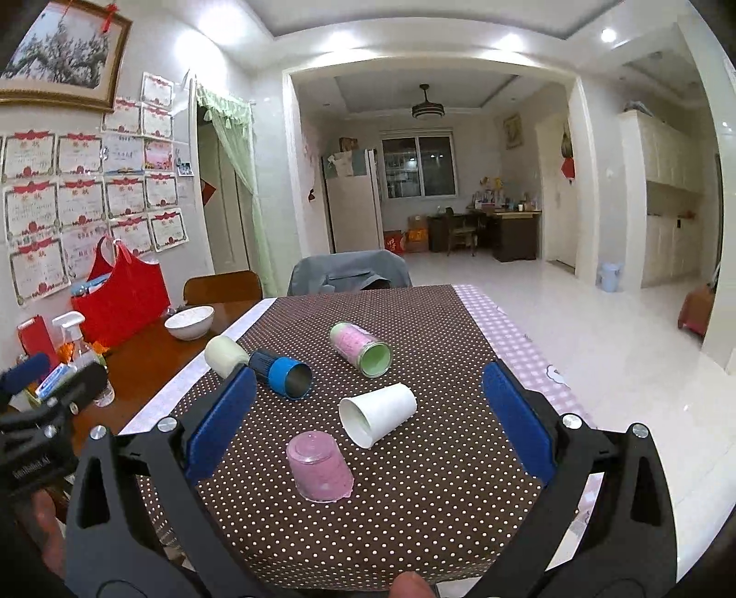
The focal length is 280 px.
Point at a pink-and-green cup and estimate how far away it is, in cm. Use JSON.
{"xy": [360, 348], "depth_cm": 48.0}
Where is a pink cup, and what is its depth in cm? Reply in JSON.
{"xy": [319, 466], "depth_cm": 24.3}
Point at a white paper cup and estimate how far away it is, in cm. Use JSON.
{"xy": [377, 413], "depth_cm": 32.4}
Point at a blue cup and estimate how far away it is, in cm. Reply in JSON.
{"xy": [281, 371], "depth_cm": 43.0}
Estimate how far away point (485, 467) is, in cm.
26.9
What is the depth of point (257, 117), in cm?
225.4
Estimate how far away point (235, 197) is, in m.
2.34
